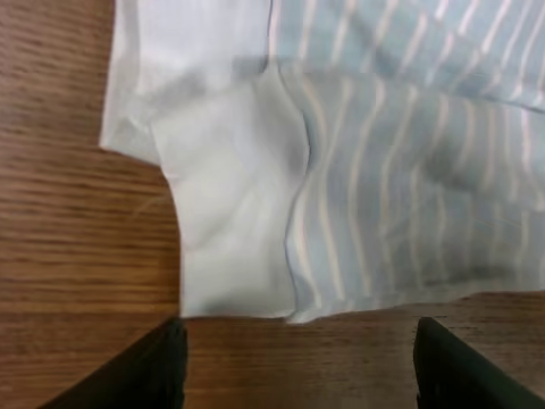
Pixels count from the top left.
- What lateral and vertical jog brings the TCP onto the line toward the striped fabric at (480, 103)? Write numbers in words.
- right by sixty-five millimetres, then up by forty-seven millimetres
- Going 100 millimetres along the direction the fingers point: short of the striped fabric at (480, 103) still?
- no
